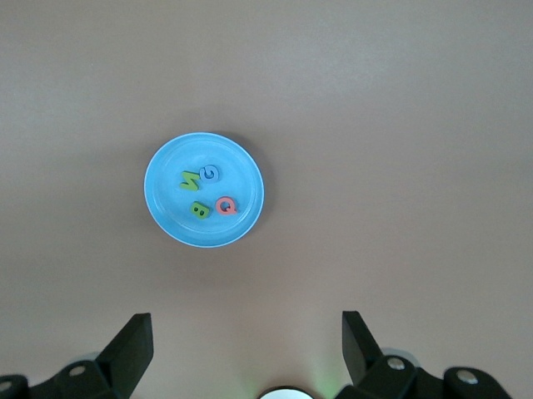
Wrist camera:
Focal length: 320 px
Q1. need width of the blue plate at column 187, row 204
A1. Approximately 7.8 inches.

Q2. depth from camera for the blue plate at column 187, row 204
A2. Approximately 22.1 inches.

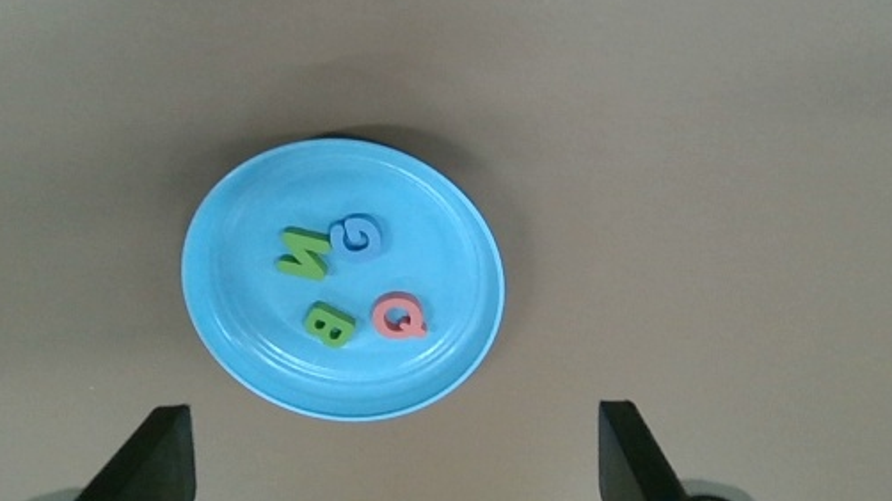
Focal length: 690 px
Q3. depth from camera for the blue plate
A3. Approximately 17.4 inches.

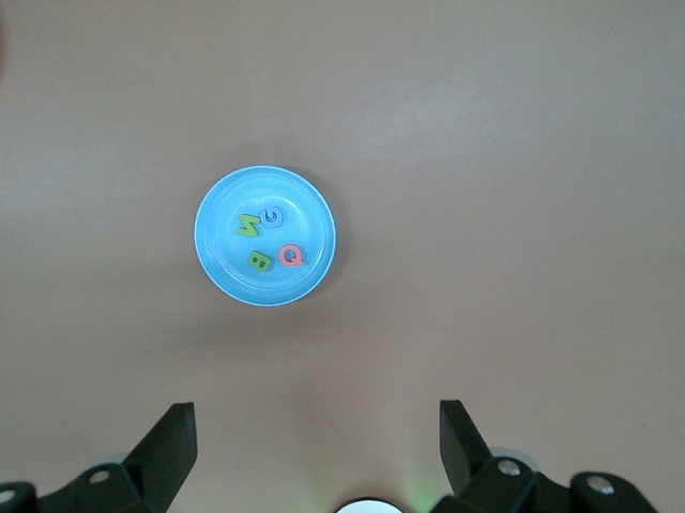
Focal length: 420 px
Q4. depth from camera for the blue plate at column 264, row 227
A4. Approximately 23.5 inches.

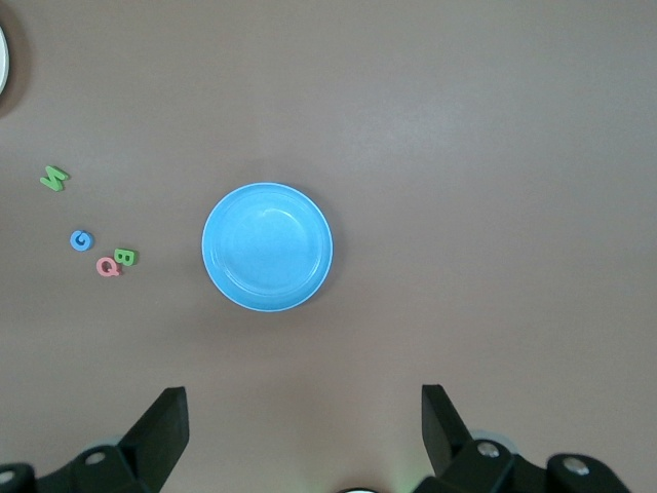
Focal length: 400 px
Q5. depth from camera for the blue plate
A5. Approximately 24.4 inches.

